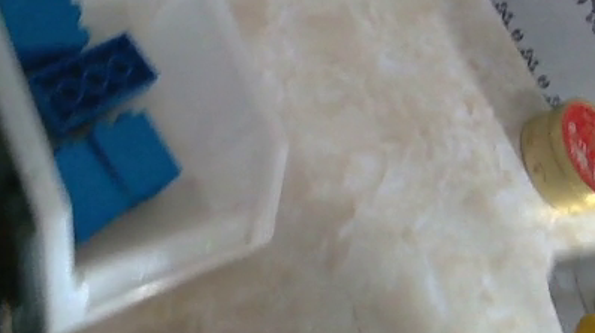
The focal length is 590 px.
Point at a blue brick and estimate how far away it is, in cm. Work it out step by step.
Location: (129, 145)
Edge pixels: (114, 122), (159, 189)
Span in pixels = √((159 − 114)² + (189 − 122)²) = 81 px
Physical span ≈ 4.0 cm
Depth = focal length × physical span ÷ span in pixels = 590 × 4.0 ÷ 81 = 29.1 cm
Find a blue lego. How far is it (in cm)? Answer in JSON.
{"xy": [39, 18], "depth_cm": 29.2}
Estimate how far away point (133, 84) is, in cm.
32.1
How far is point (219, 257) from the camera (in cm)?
29.4
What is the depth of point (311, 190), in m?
0.38
